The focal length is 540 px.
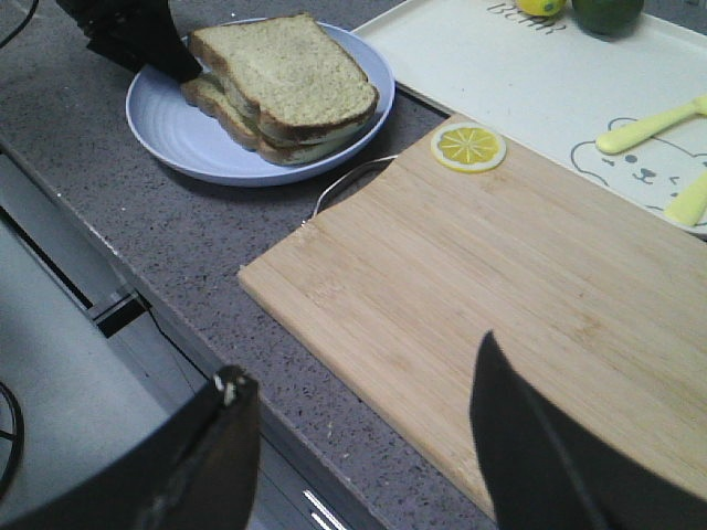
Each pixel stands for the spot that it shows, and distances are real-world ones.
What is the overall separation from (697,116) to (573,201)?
0.181 metres

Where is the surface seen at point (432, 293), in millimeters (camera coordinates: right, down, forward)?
(52, 26, 345)

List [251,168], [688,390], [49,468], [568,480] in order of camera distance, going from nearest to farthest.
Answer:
[568,480], [688,390], [251,168], [49,468]

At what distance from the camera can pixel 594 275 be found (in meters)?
0.352

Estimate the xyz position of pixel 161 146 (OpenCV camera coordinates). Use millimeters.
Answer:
(-153, -86, 445)

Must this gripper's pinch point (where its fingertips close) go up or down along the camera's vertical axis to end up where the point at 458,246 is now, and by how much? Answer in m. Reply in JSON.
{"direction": "up", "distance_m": 0.036}

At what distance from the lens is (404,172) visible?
415 millimetres

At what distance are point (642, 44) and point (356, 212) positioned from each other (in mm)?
374

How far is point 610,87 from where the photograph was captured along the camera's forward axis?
19.84 inches

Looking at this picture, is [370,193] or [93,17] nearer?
[370,193]

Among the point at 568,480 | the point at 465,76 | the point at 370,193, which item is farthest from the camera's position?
the point at 465,76

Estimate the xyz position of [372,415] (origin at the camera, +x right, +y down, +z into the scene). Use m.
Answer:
(0.013, 0.093, 0.311)

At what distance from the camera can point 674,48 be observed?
0.543 metres

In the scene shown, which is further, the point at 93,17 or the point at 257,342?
the point at 93,17

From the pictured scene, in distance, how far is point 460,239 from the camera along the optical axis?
1.224 ft

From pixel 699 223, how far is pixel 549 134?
135 mm

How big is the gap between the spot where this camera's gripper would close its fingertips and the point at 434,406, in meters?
0.194

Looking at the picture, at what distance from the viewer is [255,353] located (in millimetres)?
337

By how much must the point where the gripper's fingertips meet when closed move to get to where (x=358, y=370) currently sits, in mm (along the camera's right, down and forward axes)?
(2, 36, 196)

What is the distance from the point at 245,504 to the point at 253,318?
0.253 m

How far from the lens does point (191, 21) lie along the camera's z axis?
1.950ft

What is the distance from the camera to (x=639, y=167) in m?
0.436

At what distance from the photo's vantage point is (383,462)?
295 millimetres

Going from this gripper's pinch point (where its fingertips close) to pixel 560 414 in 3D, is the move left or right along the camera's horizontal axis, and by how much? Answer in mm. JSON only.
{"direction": "right", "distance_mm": 31}

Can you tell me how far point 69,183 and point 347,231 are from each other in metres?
0.232

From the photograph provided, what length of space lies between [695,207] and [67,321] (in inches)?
55.36

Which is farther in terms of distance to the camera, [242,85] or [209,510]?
[242,85]
